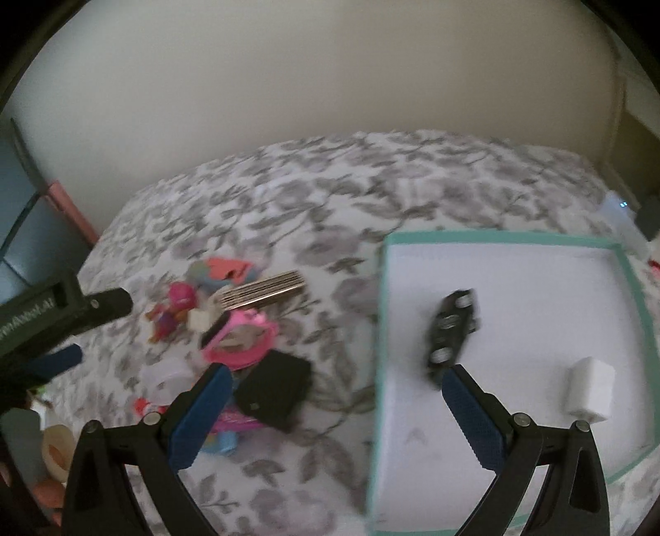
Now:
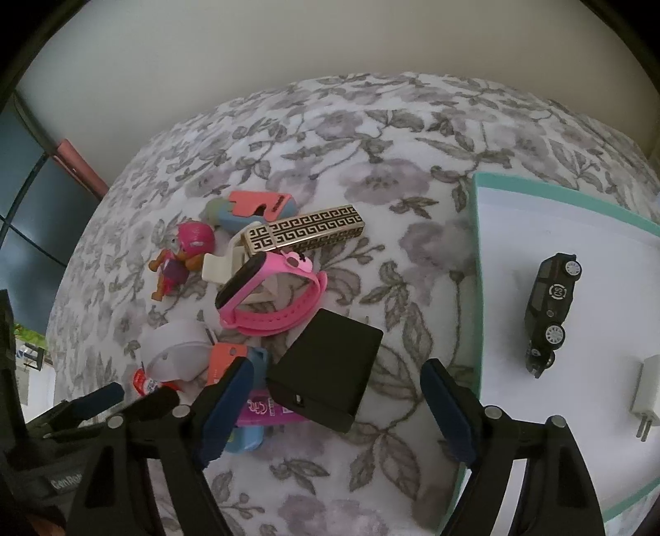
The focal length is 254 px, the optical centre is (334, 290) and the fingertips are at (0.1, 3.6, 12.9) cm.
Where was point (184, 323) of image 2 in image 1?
[174, 360]
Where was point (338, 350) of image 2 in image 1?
[280, 375]
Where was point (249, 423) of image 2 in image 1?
[224, 429]
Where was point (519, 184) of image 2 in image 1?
[430, 236]
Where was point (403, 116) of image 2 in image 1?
[345, 184]
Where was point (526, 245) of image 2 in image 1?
[433, 285]
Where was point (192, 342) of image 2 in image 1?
[183, 375]
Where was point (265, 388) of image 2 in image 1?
[235, 404]
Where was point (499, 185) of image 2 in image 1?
[411, 241]
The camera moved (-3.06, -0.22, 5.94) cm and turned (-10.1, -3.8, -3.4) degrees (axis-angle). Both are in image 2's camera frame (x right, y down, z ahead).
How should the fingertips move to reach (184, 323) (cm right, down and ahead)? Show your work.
Match in image 1: (174, 360)
Lens distortion: too large to triangulate
Estimated depth ~ 14.8 cm
Right of the camera ~ -10.1 cm
Down from the camera ~ 2.2 cm
From the fingertips = (right, down, depth) - fingertips = (-10.1, 2.2, 14.8) - (0.1, 3.6, 12.9) = (-10.2, -1.4, 1.9) cm
Would the fingertips close on that exact spot? no
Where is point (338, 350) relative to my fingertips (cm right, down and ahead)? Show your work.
Match in image 1: (280, 375)
Lens distortion: too large to triangulate
Estimated depth ~ 11.7 cm
Right of the camera = (x - centre x) * depth / focal length = (338 - 334) * 11.7 / 254 = 0.2 cm
Down from the camera = (y - centre y) * depth / focal length = (350 - 290) * 11.7 / 254 = 2.8 cm
From the fingertips = (right, down, depth) - fingertips = (0.2, 2.8, 11.7) - (0.1, 3.6, 12.9) = (0.1, -0.8, -1.2) cm
Would the fingertips close on that exact spot? maybe
